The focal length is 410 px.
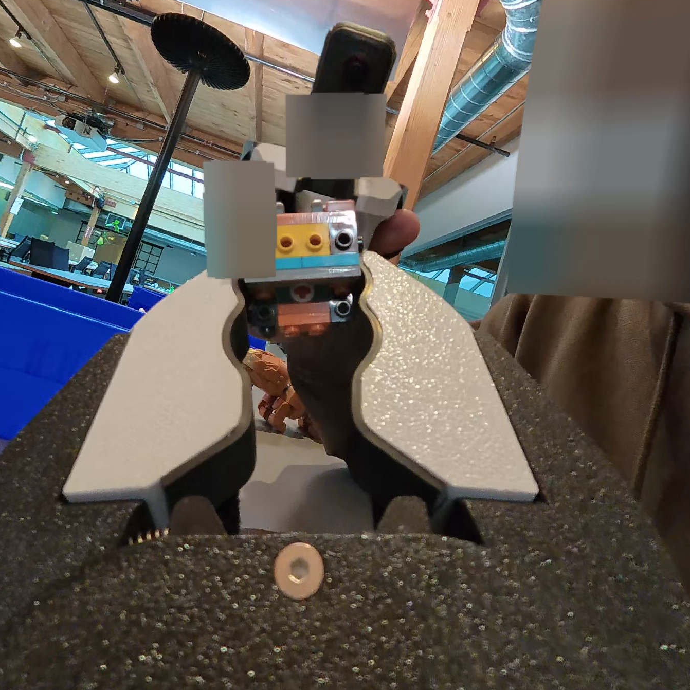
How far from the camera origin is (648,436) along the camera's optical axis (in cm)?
27.2

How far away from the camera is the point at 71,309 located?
457mm

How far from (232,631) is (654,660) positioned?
4.7cm

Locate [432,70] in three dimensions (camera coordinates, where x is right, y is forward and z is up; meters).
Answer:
(0.409, 1.880, 1.335)

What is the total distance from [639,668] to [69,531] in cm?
7.0

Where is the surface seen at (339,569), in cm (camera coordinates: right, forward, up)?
(-0.1, 5.4, -2.6)

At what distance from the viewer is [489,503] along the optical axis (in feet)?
0.22

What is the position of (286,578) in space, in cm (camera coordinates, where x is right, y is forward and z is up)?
(-0.8, 5.5, -2.8)

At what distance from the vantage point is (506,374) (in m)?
0.09

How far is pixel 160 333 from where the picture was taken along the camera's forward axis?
0.09 meters

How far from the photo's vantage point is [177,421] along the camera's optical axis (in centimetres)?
7.3

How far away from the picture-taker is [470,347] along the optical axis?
0.09 meters

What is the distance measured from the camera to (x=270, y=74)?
3.95 m

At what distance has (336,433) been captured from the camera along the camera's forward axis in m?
0.43
